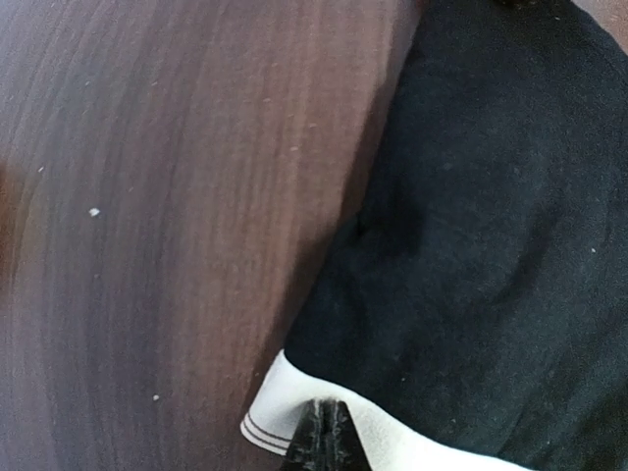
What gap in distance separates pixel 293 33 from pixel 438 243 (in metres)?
0.098

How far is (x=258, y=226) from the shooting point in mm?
108

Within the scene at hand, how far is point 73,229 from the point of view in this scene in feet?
0.382

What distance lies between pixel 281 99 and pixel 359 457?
11.4 centimetres

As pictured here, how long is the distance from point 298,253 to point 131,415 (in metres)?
0.096

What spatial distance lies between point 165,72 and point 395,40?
9.7 cm

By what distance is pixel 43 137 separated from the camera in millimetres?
125

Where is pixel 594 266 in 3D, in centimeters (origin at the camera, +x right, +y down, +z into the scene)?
(9.5, 0.7, 8.9)

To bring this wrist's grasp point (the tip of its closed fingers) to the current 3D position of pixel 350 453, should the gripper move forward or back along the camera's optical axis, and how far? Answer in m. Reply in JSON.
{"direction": "back", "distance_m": 0.029}

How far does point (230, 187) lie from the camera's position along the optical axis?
0.361 feet

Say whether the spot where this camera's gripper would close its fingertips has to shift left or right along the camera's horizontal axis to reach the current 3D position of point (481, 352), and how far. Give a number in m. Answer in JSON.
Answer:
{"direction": "right", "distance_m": 0.047}

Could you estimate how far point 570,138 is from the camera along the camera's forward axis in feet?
0.311

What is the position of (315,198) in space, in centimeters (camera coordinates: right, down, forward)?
(-0.2, -1.5, 10.7)

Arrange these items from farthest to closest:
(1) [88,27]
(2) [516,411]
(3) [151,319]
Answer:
(1) [88,27] > (3) [151,319] > (2) [516,411]

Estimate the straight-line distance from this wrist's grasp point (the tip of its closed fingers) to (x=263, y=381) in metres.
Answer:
0.024

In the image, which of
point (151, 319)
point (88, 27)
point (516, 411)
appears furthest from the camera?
point (88, 27)

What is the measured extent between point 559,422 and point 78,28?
0.999ft

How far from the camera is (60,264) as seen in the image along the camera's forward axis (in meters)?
0.116

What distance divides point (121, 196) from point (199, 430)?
95 millimetres

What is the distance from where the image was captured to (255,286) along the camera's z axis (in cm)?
10.6

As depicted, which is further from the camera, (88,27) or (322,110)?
(88,27)

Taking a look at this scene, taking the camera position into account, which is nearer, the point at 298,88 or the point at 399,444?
the point at 399,444

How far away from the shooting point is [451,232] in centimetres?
9.3

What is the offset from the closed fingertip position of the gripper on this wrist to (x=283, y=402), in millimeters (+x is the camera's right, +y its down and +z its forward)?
(-14, -3, 3)

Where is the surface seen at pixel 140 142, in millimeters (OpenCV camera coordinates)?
(-74, -42, 116)

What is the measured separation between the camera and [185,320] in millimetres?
107

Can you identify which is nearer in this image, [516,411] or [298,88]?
[516,411]
